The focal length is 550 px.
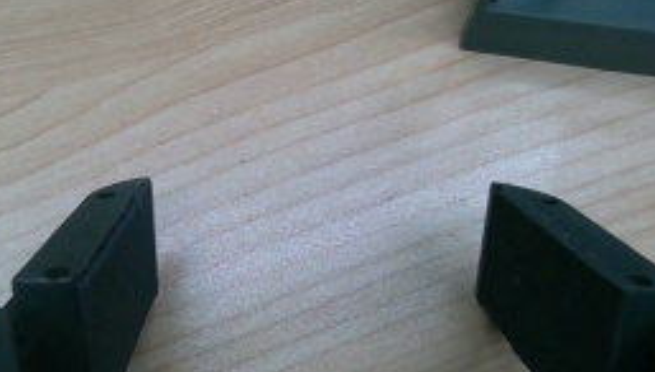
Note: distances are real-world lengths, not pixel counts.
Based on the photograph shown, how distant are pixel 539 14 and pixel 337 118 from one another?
5.2 cm

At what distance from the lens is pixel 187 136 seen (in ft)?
0.399

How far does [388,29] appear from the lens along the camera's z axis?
0.145 m

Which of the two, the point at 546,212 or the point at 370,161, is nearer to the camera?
the point at 546,212

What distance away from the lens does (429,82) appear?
137 mm

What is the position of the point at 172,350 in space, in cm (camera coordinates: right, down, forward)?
(-2.8, 3.0, 9.8)

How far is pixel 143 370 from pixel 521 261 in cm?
6.6

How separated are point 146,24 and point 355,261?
8.1cm

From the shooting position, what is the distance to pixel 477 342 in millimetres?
106

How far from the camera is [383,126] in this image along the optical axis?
12.9cm

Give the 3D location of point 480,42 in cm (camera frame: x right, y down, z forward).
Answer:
(3.7, -3.5, 14.1)

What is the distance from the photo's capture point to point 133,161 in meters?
0.117

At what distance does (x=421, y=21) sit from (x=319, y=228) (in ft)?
0.219

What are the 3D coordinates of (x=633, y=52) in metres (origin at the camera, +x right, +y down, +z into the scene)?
(0.071, -0.031, 0.138)

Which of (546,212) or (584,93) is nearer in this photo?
(546,212)

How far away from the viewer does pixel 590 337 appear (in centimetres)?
6.8

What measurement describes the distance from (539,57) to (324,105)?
0.183ft

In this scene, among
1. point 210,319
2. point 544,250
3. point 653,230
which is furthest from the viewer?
point 653,230

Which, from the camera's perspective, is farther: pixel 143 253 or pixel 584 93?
pixel 584 93

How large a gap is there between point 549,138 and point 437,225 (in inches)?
1.45

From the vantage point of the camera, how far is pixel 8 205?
10.8cm

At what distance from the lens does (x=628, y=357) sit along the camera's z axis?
0.214ft

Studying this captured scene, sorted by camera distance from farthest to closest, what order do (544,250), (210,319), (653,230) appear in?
(653,230) → (210,319) → (544,250)
